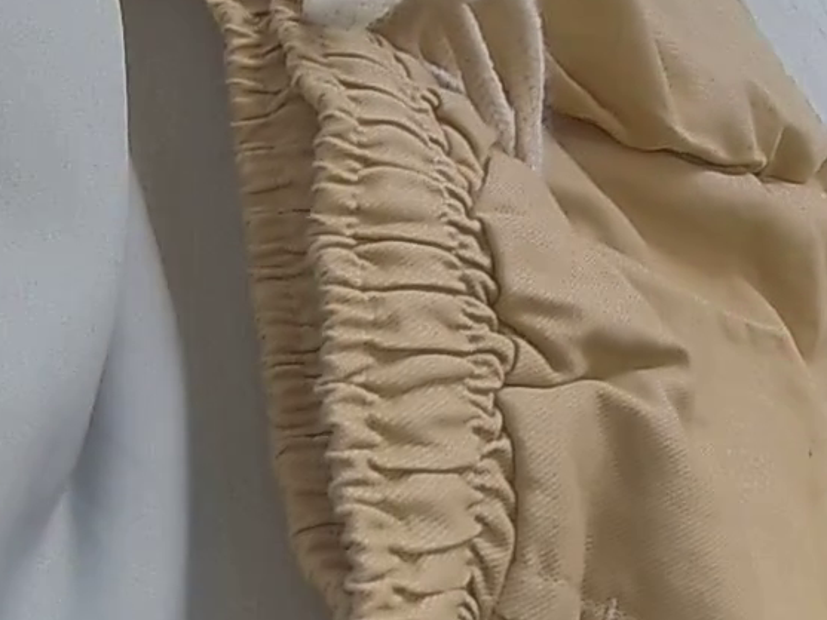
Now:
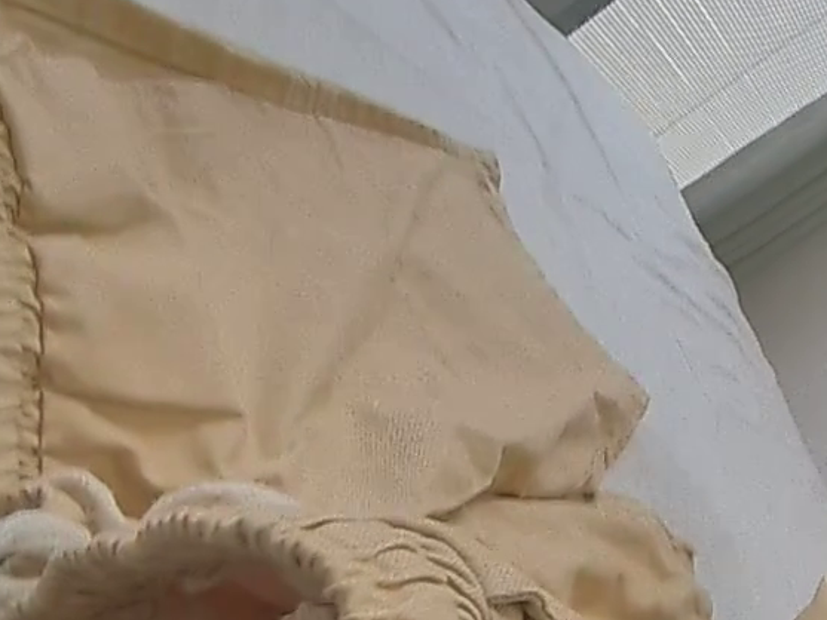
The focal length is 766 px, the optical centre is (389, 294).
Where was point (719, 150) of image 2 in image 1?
out of view
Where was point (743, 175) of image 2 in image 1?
out of view
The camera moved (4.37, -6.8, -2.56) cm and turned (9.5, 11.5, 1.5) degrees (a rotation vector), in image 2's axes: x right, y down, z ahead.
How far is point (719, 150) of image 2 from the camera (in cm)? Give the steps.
Same point in image 1: out of view, so can't triangulate
Depth: about 178.1 cm
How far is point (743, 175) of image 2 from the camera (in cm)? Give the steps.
Same point in image 1: out of view, so can't triangulate
Depth: about 169.8 cm
